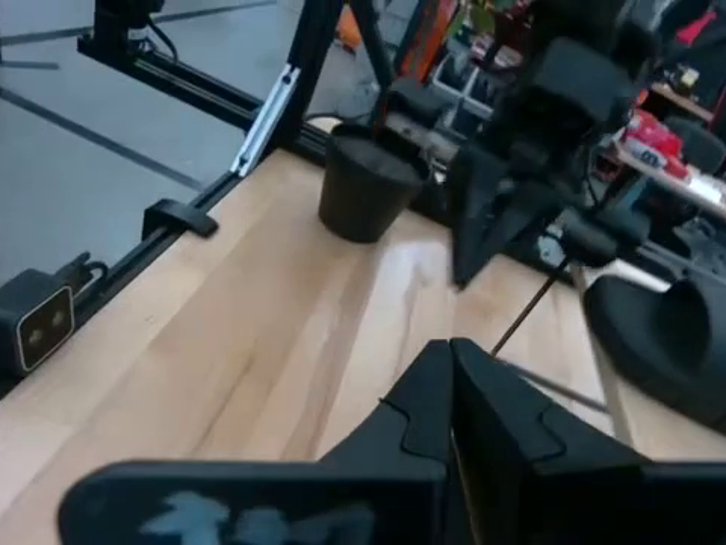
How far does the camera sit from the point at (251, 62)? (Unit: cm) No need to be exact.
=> 296
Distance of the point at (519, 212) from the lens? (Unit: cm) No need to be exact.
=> 30
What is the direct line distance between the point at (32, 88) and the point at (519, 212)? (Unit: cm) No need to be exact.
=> 233
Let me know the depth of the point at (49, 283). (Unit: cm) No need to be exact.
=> 30
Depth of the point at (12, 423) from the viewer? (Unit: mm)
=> 283
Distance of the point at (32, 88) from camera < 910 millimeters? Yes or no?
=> no
